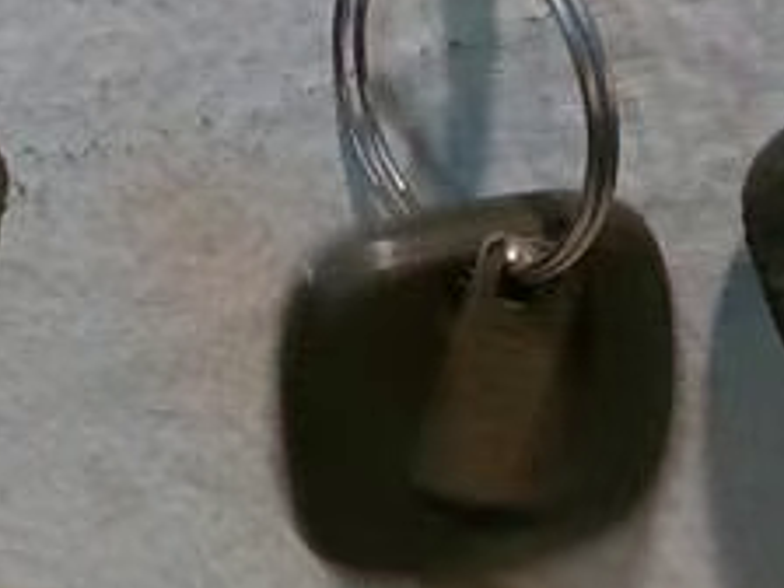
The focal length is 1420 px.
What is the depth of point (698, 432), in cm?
11.6
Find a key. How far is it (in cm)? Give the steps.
Location: (442, 460)
Endpoints: (281, 412), (674, 363)
Apparent size = √((674 − 281)² + (412 − 363)²) = 396 px
Real size ≈ 3.2 cm
Depth = focal length × real size / apparent size = 1420 × 3.2 / 396 = 11.5 cm
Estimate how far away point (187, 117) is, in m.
0.132
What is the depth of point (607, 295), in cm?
10.5
